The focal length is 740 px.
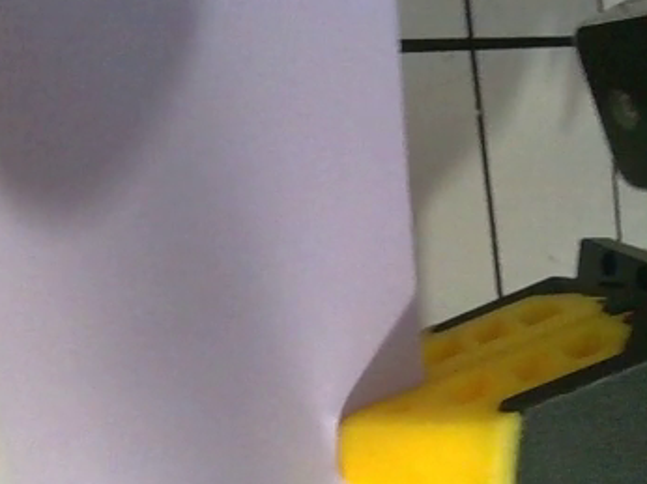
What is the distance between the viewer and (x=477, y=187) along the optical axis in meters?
0.25

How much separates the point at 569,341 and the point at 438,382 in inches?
1.11

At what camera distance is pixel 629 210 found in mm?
333

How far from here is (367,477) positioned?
15.2cm

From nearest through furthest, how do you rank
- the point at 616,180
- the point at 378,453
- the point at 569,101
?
1. the point at 378,453
2. the point at 569,101
3. the point at 616,180

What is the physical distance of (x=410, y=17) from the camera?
0.727ft

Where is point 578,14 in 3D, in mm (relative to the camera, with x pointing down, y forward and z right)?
(-90, 299, 101)

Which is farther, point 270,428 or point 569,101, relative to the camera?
point 569,101

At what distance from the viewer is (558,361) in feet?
0.48

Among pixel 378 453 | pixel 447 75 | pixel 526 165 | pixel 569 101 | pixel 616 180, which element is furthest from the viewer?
pixel 616 180

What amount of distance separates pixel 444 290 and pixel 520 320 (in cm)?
6.3

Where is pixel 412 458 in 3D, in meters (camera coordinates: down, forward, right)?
(0.043, 0.143, 0.017)

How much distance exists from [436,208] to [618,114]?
7.2 cm

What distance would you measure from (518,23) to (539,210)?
0.07m

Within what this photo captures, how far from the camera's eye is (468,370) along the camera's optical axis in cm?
15.4

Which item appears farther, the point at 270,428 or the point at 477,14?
the point at 477,14

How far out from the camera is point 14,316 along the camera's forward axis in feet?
0.44

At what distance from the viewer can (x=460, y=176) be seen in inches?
9.43

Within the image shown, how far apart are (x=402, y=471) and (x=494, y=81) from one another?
0.503ft

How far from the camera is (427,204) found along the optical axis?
0.23m

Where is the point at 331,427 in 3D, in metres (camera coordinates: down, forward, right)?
(0.041, 0.160, 0.002)

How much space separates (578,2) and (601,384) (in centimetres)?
21.1

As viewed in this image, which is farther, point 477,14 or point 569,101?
point 569,101
